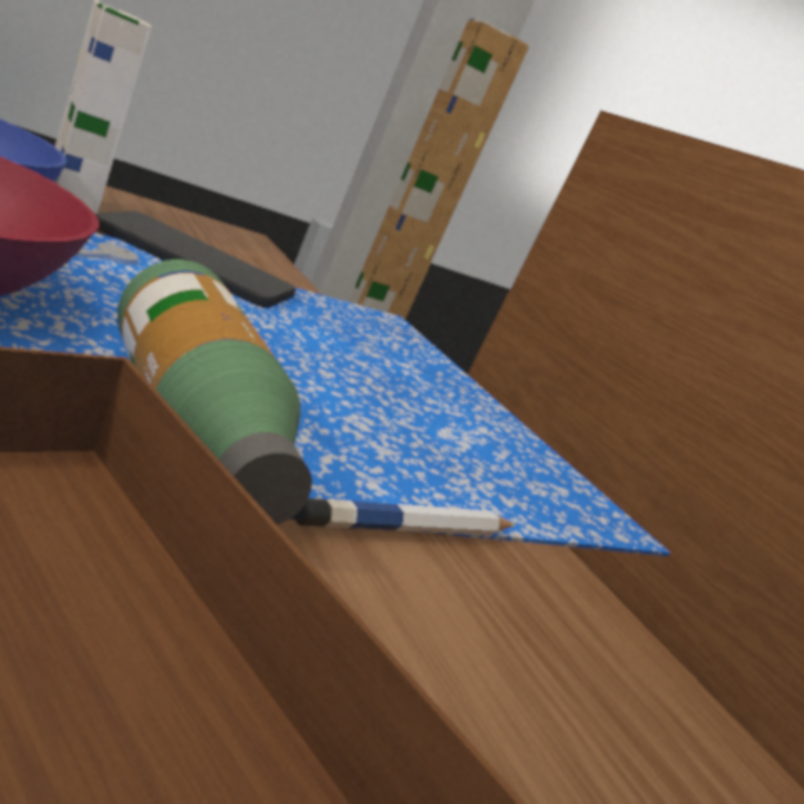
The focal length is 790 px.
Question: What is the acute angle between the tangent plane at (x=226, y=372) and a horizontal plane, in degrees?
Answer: 37

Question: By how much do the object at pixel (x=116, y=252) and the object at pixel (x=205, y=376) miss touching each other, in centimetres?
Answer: 14

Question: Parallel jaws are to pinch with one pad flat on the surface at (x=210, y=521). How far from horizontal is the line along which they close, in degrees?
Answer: 0

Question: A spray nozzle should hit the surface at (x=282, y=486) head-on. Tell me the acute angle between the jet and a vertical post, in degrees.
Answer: 90

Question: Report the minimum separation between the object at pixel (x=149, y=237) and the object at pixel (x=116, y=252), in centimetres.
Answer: 2

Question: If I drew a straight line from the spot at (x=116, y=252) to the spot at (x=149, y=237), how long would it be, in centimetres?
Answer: 5

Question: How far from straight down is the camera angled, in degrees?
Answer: 72

